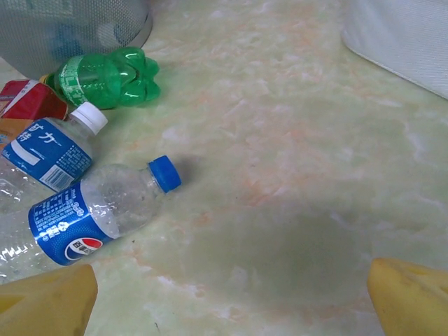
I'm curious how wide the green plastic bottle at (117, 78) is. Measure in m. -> 0.058 meters
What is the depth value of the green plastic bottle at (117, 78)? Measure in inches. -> 11.0 inches
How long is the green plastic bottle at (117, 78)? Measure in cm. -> 12.5 centimeters
